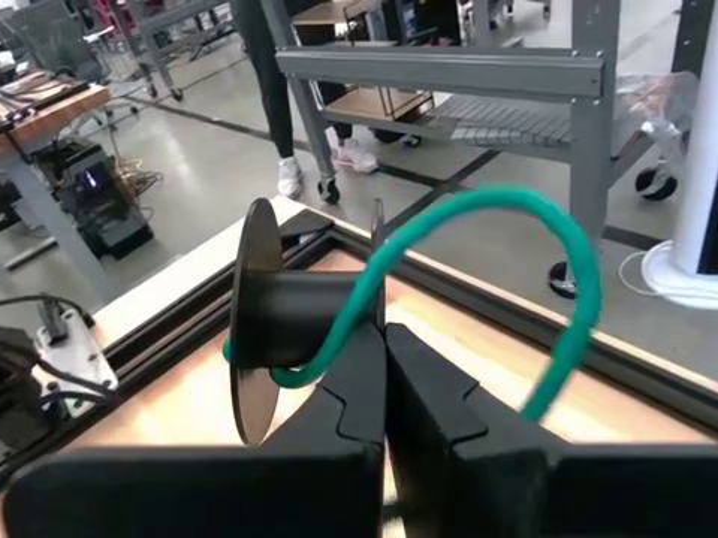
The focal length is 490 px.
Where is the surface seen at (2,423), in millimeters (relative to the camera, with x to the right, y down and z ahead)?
(-314, 137, 407)

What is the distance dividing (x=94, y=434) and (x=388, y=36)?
6.245ft

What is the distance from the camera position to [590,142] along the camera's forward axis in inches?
45.47

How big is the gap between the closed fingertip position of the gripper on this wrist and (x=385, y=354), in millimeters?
22

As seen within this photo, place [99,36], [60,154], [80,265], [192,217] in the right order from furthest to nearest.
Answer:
1. [99,36]
2. [192,217]
3. [60,154]
4. [80,265]

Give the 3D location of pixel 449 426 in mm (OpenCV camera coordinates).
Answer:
(12, 20, 63)

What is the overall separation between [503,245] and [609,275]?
0.345m

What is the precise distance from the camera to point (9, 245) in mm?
2695

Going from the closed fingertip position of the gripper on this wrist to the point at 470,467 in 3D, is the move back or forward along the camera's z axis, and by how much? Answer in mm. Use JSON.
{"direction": "back", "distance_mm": 55}

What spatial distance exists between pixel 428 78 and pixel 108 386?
1192 mm

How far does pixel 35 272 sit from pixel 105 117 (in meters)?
2.556

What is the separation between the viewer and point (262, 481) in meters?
0.034

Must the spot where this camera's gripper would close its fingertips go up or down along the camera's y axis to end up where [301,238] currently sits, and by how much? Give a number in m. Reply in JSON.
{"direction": "up", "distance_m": 0.055}

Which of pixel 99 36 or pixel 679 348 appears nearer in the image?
pixel 679 348

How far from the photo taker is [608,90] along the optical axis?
3.518 feet

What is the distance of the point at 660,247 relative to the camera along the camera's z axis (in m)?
1.514

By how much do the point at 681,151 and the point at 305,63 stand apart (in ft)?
3.906

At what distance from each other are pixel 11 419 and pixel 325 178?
182.8 centimetres

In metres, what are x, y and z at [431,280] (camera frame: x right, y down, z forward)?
(0.071, 0.011, 0.485)

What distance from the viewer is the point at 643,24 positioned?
9.473 ft

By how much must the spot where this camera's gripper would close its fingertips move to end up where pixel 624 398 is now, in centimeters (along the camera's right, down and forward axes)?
(18.5, 7.5, 24.5)

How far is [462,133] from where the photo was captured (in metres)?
1.440

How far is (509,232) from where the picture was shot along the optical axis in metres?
1.769

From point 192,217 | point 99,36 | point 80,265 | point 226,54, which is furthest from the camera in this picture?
point 226,54

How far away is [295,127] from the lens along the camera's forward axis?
308.9 cm

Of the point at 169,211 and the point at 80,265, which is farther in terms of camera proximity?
the point at 169,211

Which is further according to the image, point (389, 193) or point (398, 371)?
point (389, 193)
